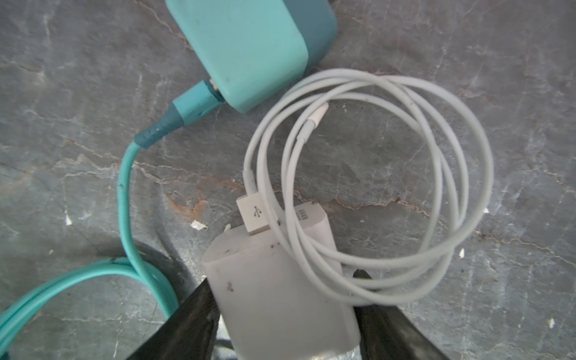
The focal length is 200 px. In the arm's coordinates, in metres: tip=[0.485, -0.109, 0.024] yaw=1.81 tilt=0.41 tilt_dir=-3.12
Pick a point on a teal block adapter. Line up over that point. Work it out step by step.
Teal block adapter: pixel (249, 50)
Spot straight below the gripper: (286, 275)
Offset right in the image ≈ -0.015 m
Offset up in the image ≈ 0.091 m
Image right, in the arm's axes = (cos(yaw), sin(yaw)) = (cos(1.81), sin(1.81)) = (-0.237, 0.972)
Image up, in the arm's axes = (-sin(yaw), cos(yaw)) = (-0.972, -0.237)
Move = offset right × image right + offset up × image up = -0.015 × (-0.237, 0.972) + 0.091 × (-0.972, -0.237) = (-0.085, -0.036) m
Target = tip + move = (0.485, -0.109) + (-0.085, -0.036) = (0.400, -0.145) m
Distance to move = √((-0.085)² + (-0.036)²) = 0.092 m
Lined up before the move (within 0.02 m)? 0.092 ≥ 0.02, so no
